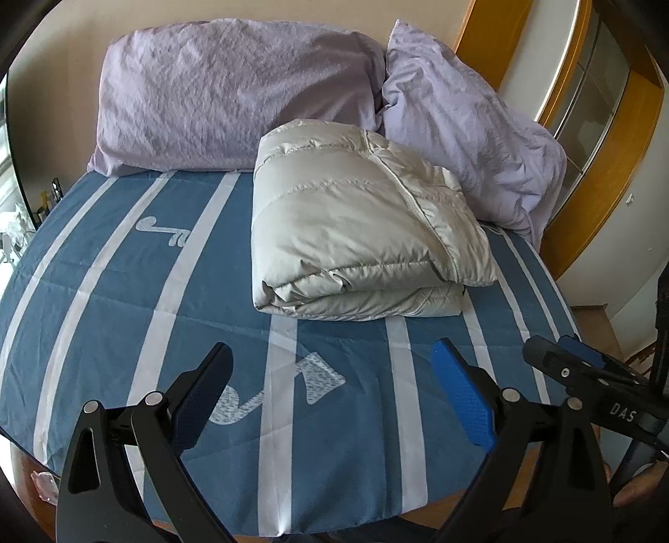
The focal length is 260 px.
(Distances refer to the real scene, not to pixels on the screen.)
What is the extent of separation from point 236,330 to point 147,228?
0.688 feet

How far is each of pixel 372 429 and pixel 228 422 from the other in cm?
13.1

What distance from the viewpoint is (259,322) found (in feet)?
0.830

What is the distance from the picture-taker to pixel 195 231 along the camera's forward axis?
311mm

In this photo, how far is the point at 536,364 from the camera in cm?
11.5

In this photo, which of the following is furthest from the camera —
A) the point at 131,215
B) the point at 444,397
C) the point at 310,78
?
the point at 310,78

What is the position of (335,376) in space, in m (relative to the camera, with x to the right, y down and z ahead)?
(0.003, 0.102, 0.237)

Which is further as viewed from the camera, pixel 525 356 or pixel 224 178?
pixel 224 178

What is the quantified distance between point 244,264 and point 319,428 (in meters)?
0.202

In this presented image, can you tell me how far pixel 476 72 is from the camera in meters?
0.373

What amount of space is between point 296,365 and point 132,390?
0.543ft

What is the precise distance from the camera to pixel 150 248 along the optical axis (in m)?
0.272

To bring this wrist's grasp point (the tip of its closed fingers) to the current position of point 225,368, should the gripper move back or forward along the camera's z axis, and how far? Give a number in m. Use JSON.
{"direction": "back", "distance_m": 0.031}

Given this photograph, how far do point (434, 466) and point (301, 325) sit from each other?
0.685 feet

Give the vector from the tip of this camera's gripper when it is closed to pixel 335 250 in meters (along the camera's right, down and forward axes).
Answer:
(0.002, -0.051, 0.075)

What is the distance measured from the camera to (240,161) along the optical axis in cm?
41.8

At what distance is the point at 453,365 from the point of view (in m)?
0.088

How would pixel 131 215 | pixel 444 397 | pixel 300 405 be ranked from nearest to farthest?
pixel 300 405, pixel 444 397, pixel 131 215

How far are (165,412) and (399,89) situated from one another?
1.797 ft

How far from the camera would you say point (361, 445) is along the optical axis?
0.195 metres

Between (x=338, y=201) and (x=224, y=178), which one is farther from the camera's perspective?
(x=224, y=178)

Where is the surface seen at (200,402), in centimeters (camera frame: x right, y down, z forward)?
(-4.8, 4.7, 7.5)

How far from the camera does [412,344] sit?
11.14 inches

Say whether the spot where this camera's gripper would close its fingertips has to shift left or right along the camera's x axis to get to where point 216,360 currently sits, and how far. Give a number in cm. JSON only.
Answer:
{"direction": "left", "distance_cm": 4.7}

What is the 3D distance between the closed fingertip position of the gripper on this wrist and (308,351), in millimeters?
127

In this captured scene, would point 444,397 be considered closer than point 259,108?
Yes

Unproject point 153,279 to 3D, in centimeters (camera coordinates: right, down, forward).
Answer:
(-20.9, 0.9, 24.6)
